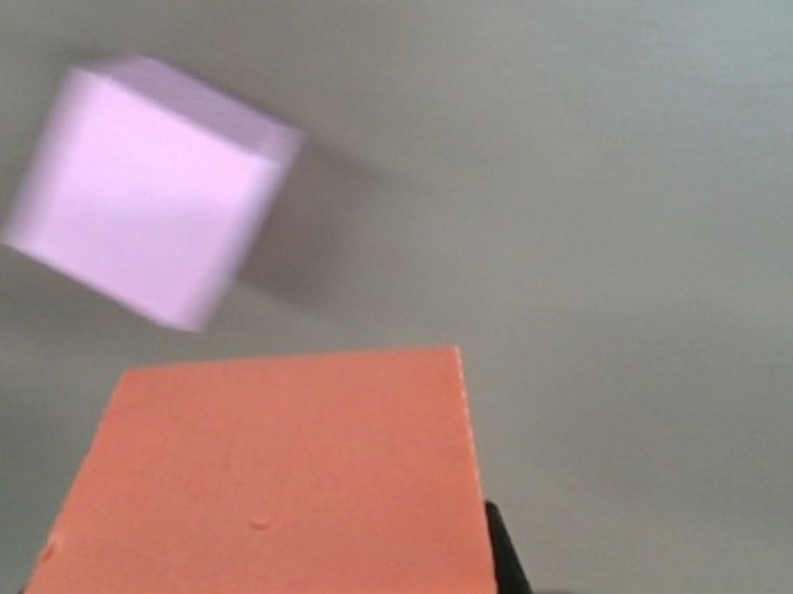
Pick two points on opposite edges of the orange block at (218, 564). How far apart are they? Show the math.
Actual span ≈ 6.0 cm
Edges: (34, 575), (488, 549)
Apparent span = √((488 - 34)² + (575 - 549)²) = 455 px
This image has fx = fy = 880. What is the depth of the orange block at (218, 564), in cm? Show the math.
Depth = focal length × actual span / apparent span = 880 × 6.0 / 455 = 11.6 cm
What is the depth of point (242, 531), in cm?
11.6
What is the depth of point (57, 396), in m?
0.356
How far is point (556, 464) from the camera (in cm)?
34.5
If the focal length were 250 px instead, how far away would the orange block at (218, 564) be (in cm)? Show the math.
Depth = focal length × actual span / apparent span = 250 × 6.0 / 455 = 3.3 cm
